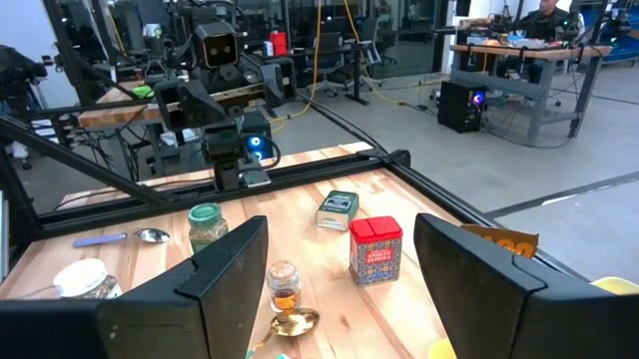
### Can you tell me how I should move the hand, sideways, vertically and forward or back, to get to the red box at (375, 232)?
It's 6cm to the right, 16cm down and 27cm forward.

